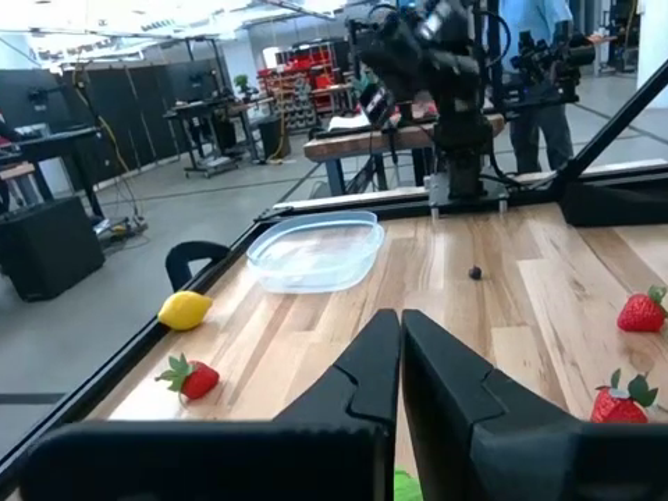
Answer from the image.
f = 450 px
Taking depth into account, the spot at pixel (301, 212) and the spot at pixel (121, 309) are two hundred three centimetres apart.
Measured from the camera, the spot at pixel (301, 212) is eighty-five centimetres away.
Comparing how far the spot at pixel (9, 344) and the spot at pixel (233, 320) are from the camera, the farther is the spot at pixel (9, 344).
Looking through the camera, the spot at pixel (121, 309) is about two hundred fifty-two centimetres away.
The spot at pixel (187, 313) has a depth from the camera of fifty-two centimetres.
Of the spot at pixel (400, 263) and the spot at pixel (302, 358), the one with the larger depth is the spot at pixel (400, 263).
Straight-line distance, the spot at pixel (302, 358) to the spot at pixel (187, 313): seventeen centimetres.
